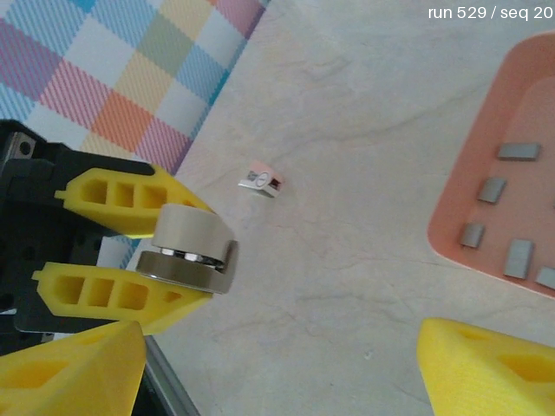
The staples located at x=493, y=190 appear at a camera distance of 10.1 inches.
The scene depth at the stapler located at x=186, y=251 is 4.7 inches.
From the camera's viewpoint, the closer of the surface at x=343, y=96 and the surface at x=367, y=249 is the surface at x=367, y=249.
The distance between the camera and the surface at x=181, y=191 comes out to 6.0 inches.
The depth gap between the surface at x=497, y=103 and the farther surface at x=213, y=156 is 13.5 inches.
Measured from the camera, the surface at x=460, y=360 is 2.8 inches away.
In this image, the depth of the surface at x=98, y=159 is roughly 5.7 inches.
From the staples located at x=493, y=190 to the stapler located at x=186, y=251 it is 9.6 inches.
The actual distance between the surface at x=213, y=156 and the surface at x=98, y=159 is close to 18.1 inches.
